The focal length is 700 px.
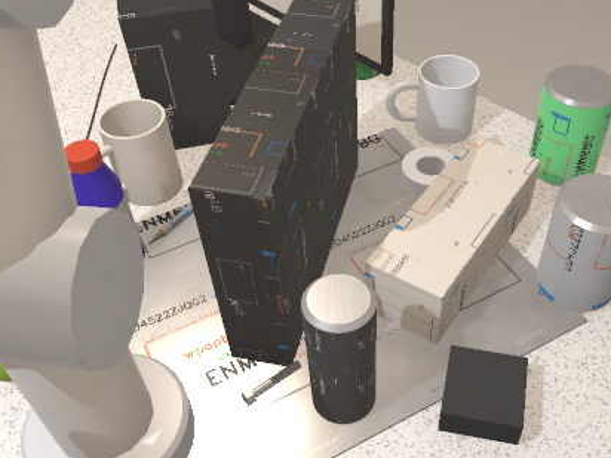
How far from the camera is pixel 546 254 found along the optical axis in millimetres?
614

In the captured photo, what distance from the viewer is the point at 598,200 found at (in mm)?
570

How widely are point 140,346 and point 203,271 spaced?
98 millimetres

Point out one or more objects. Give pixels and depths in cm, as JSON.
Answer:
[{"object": "can", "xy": [573, 122], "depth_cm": 68.5}, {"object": "box", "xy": [451, 237], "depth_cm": 61.1}]

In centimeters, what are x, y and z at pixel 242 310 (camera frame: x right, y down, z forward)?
(-5.0, 6.5, 56.4)

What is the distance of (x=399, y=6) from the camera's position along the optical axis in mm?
2582

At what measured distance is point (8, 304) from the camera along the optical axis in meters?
0.383

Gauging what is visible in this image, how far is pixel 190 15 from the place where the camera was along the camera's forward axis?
725 millimetres

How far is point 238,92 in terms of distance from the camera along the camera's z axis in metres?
0.891

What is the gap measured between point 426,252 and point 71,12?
0.728m

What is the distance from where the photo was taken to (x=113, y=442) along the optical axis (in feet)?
1.671

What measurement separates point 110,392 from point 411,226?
292mm

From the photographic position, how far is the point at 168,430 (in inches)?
21.05

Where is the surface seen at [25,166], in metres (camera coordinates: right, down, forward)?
(-0.139, -0.031, 0.367)
